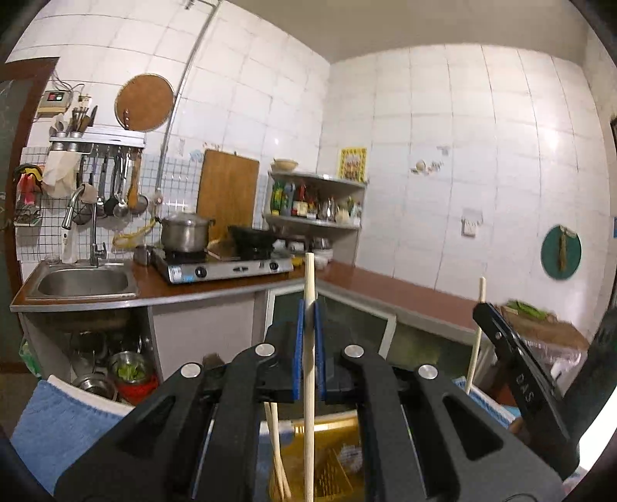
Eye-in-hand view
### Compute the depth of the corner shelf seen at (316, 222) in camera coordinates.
5.3 ft.

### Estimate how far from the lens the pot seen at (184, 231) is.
3.2 ft.

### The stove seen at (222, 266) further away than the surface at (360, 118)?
Nope.

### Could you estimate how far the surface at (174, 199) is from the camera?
4.0 ft.

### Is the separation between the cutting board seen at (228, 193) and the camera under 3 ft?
Nope.

